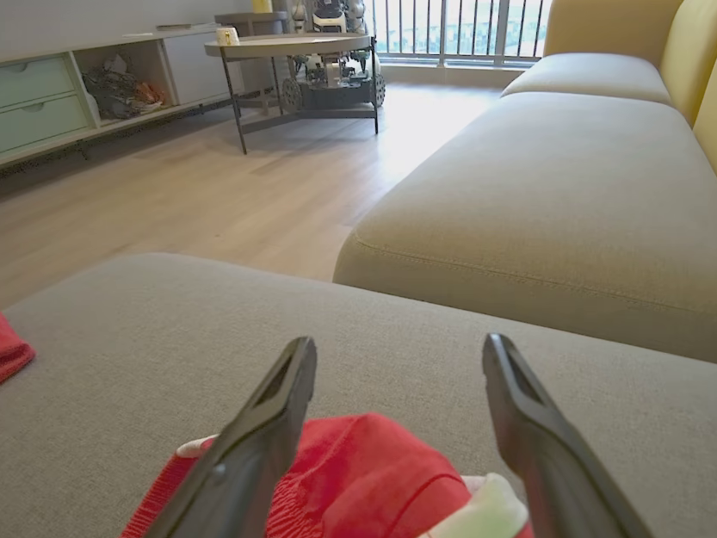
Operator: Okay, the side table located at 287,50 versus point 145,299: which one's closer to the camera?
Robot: Closer: point 145,299
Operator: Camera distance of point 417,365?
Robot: Around 312 mm.
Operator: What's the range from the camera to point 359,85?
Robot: It's about 2863 mm away.
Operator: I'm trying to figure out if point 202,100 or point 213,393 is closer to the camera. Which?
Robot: It looks like point 213,393 is nearer.
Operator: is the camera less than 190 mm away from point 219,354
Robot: no
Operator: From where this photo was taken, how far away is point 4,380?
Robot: It's 339 mm away.
